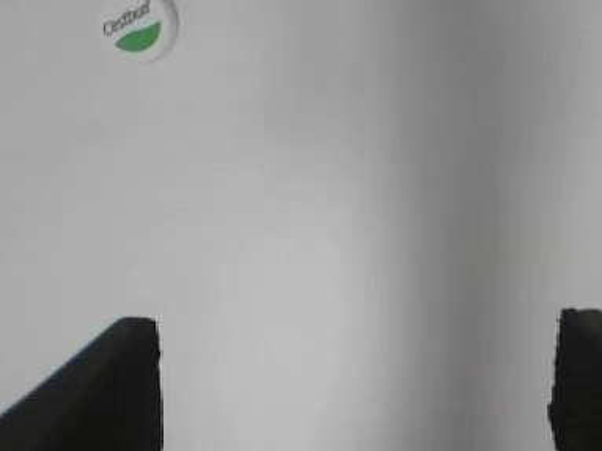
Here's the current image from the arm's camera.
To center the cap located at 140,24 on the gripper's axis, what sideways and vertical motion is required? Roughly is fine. 88 millimeters left; 10 millimeters up
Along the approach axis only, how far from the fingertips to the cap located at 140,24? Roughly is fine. 231 millimeters
